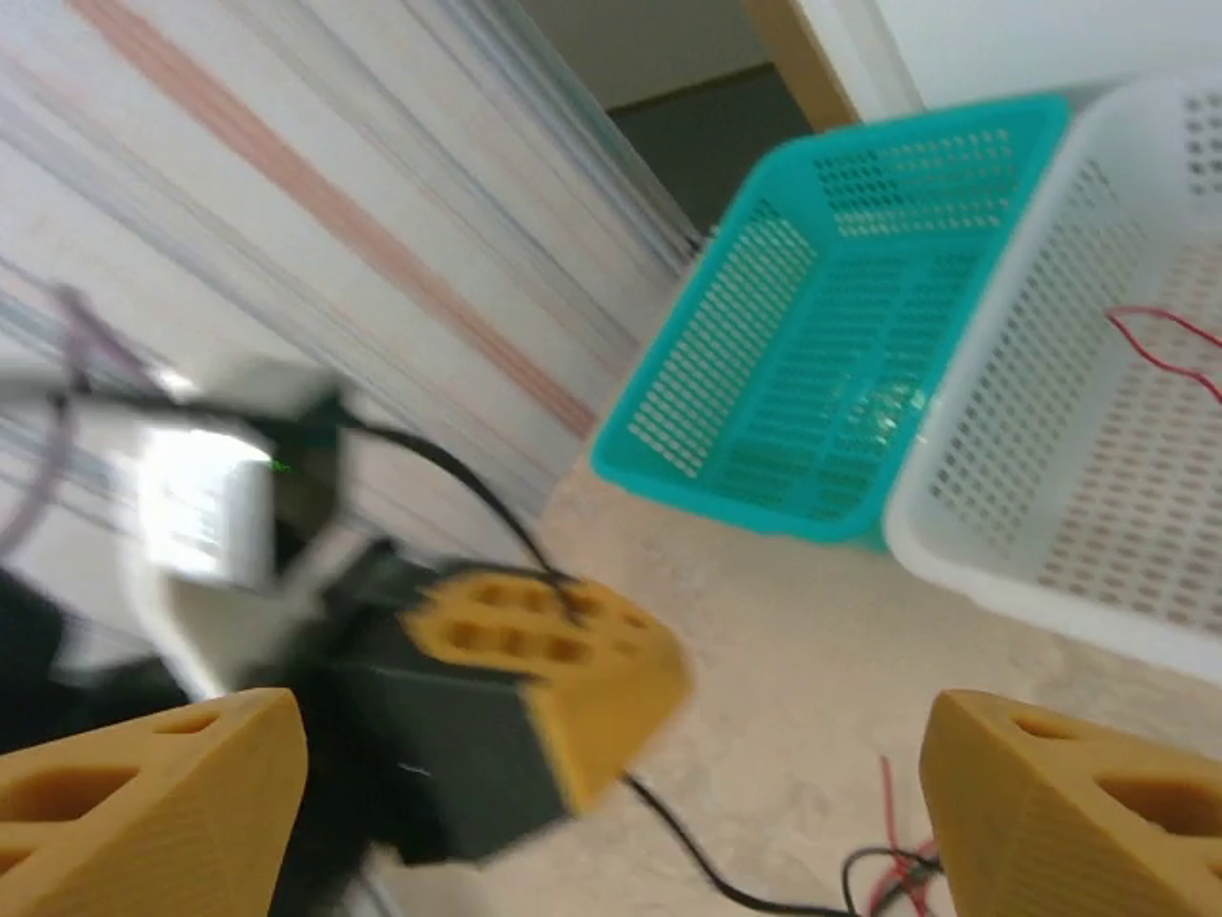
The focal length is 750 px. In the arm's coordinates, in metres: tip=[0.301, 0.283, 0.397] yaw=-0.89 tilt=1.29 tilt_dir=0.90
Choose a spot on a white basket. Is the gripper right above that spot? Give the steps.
White basket: at (1058, 495)
Going straight down, the gripper lands: below the image
Offset right in the image ≈ 0.056 m
Offset up in the image ≈ 0.250 m
Image right, in the arm's axes = (cos(yaw), sin(yaw)) = (cos(-0.89), sin(-0.89)) = (0.629, -0.777)
Image up, in the arm's axes = (-sin(yaw), cos(yaw)) = (0.777, 0.629)
Move = offset right × image right + offset up × image up = 0.056 × (0.629, -0.777) + 0.250 × (0.777, 0.629) = (0.229, 0.114) m
Target = tip + move = (0.301, 0.283) + (0.229, 0.114) = (0.530, 0.397) m
Length of the move = √(0.229² + 0.114²) = 0.256 m
Lined up (within 0.02 m)? 0.256 ≥ 0.02, so no
